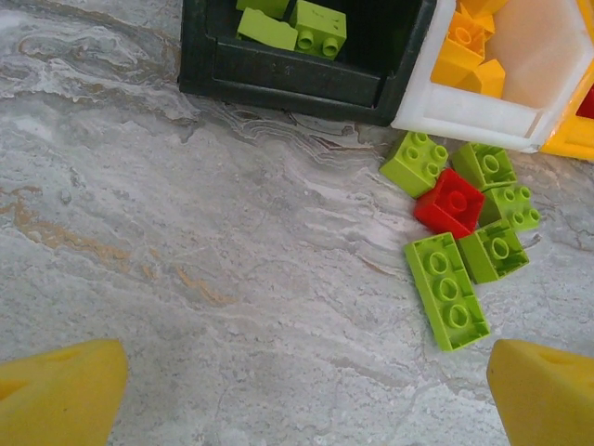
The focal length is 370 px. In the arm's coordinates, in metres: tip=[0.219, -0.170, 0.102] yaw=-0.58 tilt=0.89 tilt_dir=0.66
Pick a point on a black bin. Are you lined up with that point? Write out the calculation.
Black bin: pixel (278, 79)
Spot straight below the gripper: (237, 363)
Offset right in the picture: about 0.004 m
Offset up in the picture: about 0.136 m
Picture right, in the arm's axes = (cos(yaw), sin(yaw)) = (cos(-0.58), sin(-0.58)) = (0.836, -0.548)
Picture up, in the arm's axes = (-sin(yaw), cos(yaw)) = (0.548, 0.836)
Move = offset right * picture right + offset up * picture up = 0.004 * (0.836, -0.548) + 0.136 * (0.548, 0.836) = (0.078, 0.112) m
Target = tip + move = (0.219, -0.170) + (0.078, 0.112) = (0.297, -0.058) m
Length of the move = sqrt(0.078^2 + 0.112^2) = 0.136 m
Lined up (within 0.02 m)? 0.136 >= 0.02, so no
